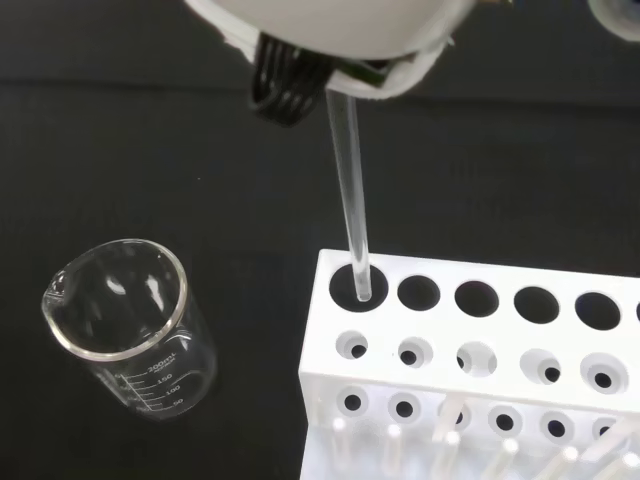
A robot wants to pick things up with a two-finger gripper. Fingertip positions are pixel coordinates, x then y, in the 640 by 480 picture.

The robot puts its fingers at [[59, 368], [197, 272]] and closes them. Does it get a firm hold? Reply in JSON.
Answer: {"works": true}

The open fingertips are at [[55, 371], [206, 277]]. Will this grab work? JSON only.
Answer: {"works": true}

